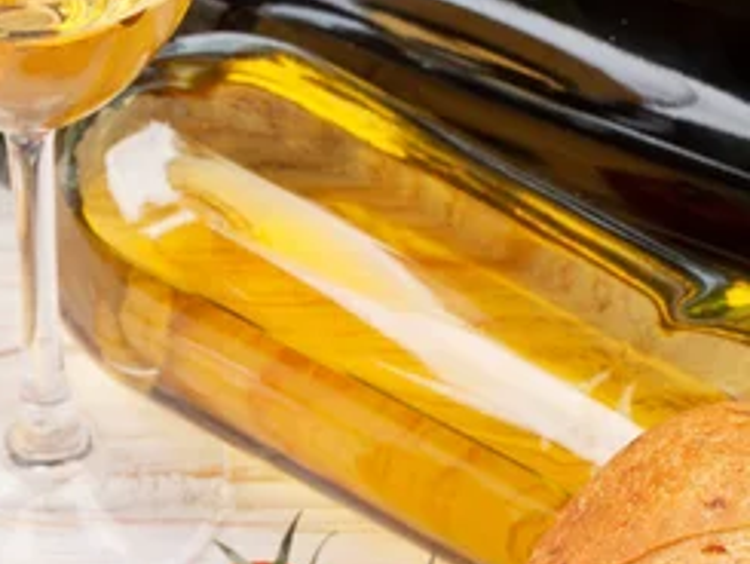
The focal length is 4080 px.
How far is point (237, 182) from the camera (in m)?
0.92
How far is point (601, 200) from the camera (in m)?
0.90
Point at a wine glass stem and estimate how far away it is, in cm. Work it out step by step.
Location: (41, 314)
Edges: (32, 136), (50, 464)
Apparent size = sqrt((50 - 32)^2 + (464 - 136)^2) = 328 px
True size: about 7.2 cm
Depth = focal length * true size / apparent size = 4080 * 7.2 / 328 = 89.6 cm
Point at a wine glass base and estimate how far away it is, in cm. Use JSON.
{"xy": [47, 504], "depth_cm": 91.8}
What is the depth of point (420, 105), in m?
0.91
